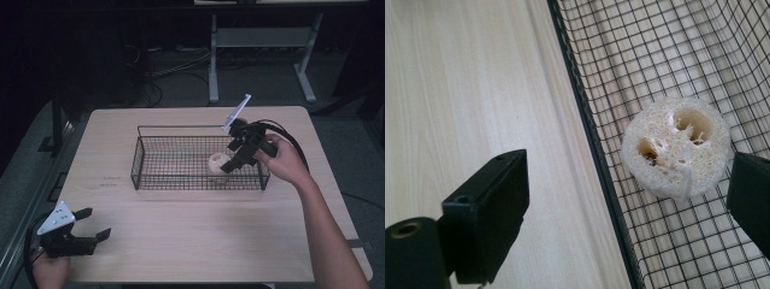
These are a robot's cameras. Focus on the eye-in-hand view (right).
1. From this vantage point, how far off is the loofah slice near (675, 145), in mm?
151
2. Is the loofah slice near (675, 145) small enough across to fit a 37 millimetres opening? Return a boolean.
False
